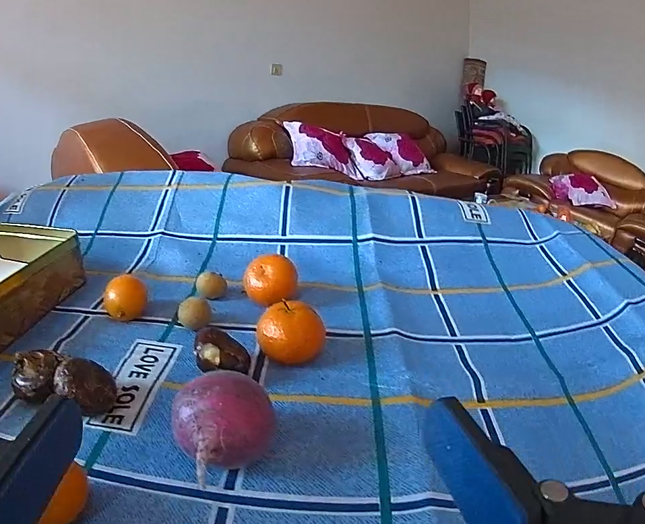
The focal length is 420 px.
Q: Can you estimate how far the spot at pixel (229, 56) is from the spot at pixel (110, 56)? I need it in meters.
A: Straight line: 0.83 metres.
Q: From the camera, how far is the spot at pixel (279, 102)? I need it in meters.
A: It's 2.95 metres away.
Q: does the spot at pixel (229, 56) sit further than 1 metre away from the lens
A: yep
Q: How far does the spot at pixel (256, 429) lie from the point of view of this shot? I need it in meters.
A: Maybe 0.18 metres.
